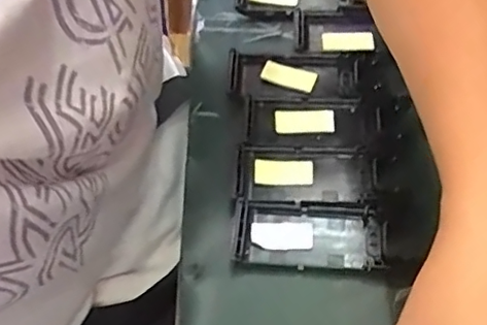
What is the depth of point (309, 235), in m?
0.32
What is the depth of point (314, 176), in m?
0.34
